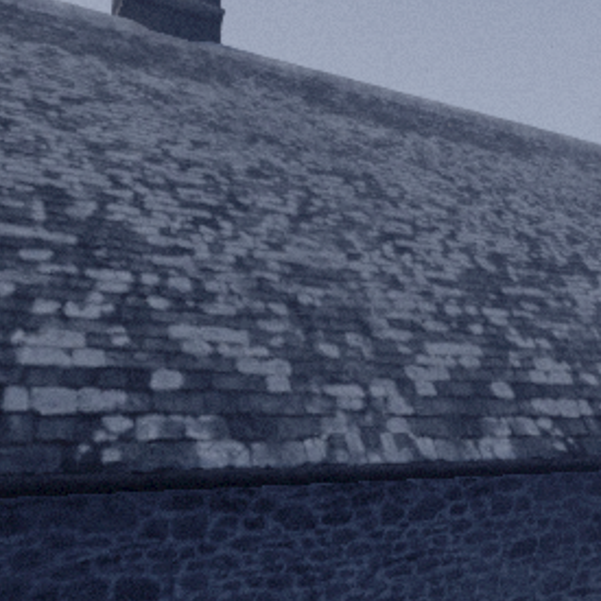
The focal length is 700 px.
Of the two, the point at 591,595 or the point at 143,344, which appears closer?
the point at 143,344

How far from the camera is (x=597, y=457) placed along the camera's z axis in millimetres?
9193

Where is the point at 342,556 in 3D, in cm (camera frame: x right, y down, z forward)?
(54, 281, 817)

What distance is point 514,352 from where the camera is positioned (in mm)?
10152

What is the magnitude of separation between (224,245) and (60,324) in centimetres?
255

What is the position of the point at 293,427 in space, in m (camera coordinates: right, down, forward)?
(-0.01, 1.36, 8.05)

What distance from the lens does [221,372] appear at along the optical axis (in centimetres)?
825

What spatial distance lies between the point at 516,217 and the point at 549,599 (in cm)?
686

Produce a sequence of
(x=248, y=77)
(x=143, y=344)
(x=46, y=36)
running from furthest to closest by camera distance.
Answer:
(x=248, y=77) > (x=46, y=36) > (x=143, y=344)

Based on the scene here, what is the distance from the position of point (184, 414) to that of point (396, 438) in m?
2.44

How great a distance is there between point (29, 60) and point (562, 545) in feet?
35.0

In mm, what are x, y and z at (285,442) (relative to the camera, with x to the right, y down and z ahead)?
(-96, 1491, 7874)

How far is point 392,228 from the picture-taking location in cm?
1153

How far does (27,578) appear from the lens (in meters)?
7.08

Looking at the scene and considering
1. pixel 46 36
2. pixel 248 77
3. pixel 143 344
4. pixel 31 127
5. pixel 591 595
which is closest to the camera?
pixel 143 344

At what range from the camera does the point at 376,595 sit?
330 inches

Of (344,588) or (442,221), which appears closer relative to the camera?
(344,588)

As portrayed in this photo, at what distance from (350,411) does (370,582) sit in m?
1.90

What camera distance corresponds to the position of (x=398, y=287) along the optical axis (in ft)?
34.3

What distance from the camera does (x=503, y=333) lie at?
10414 millimetres

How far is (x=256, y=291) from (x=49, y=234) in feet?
8.32

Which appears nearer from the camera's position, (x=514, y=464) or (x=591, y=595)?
(x=514, y=464)

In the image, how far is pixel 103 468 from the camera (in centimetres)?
707
